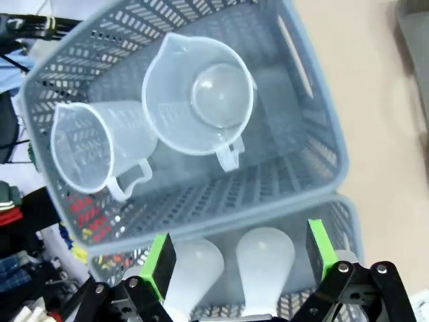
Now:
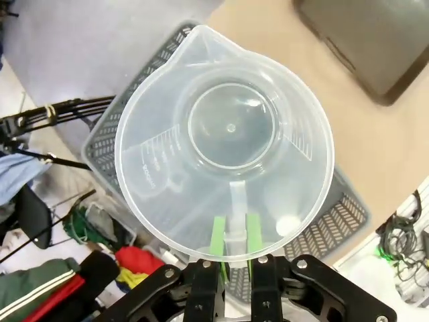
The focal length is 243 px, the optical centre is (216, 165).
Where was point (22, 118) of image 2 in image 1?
[21, 21]
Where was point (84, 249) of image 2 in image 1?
[40, 180]
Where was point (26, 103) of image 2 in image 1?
[44, 10]
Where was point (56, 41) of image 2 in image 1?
out of view
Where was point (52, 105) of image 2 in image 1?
[54, 18]
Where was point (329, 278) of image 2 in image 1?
on the gripper
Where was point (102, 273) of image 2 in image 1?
[42, 214]
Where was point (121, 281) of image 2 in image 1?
[62, 227]
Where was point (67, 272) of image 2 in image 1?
[5, 202]
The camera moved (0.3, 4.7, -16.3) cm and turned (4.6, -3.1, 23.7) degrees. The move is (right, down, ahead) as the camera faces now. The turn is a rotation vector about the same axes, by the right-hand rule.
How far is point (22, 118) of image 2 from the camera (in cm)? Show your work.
Match in image 1: (21, 21)
Lens distortion: too large to triangulate
Depth ≈ 78.0 cm
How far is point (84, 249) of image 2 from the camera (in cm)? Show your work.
Match in image 1: (40, 180)
Lens distortion: too large to triangulate
Depth ≈ 175.2 cm
